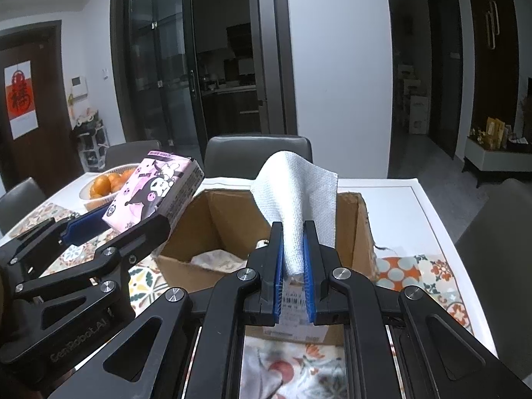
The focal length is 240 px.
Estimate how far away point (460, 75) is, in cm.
198.3
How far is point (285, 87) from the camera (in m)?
1.382
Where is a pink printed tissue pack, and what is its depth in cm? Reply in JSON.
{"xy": [161, 172], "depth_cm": 14.7}
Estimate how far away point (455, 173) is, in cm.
206.8
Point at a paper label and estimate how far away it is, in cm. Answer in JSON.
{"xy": [293, 326], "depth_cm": 21.8}
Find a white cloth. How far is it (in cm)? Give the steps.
Location: (291, 189)
Edges: (268, 222), (336, 192)
Span in pixels = sqrt((336 - 268)^2 + (222 - 192)^2) = 74 px
Actual span: about 4.7 cm
Distance = focal length * actual span / span in pixels = 240 * 4.7 / 74 = 15.2 cm
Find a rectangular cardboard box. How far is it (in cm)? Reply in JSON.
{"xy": [221, 219], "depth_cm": 35.3}
